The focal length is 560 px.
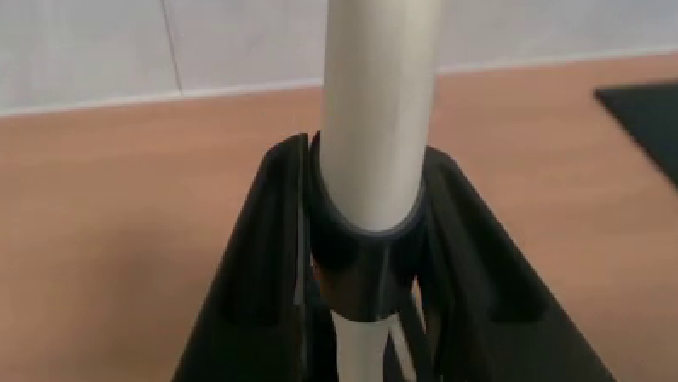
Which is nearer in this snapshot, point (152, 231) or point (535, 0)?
point (152, 231)

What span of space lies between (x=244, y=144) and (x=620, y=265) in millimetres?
412

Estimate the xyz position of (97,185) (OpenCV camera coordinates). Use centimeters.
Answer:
(-25.2, -0.6, 56.8)

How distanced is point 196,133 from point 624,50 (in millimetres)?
648

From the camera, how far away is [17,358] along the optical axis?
1.386ft

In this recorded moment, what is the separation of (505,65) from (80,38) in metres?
0.57

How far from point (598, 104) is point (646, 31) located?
0.634ft

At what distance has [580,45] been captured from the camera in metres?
0.82

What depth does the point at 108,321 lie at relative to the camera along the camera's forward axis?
45.4 centimetres

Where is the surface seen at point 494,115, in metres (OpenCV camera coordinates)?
(0.192, -0.094, 0.694)

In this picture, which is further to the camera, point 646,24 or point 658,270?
point 646,24

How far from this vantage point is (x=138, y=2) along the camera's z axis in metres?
0.62

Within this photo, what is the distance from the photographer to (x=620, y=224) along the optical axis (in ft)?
1.92

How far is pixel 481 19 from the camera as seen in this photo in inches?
29.46

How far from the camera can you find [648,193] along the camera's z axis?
618 mm

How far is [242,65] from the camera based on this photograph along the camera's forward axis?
0.71 metres

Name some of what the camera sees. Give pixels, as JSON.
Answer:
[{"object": "knife", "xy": [382, 58]}]
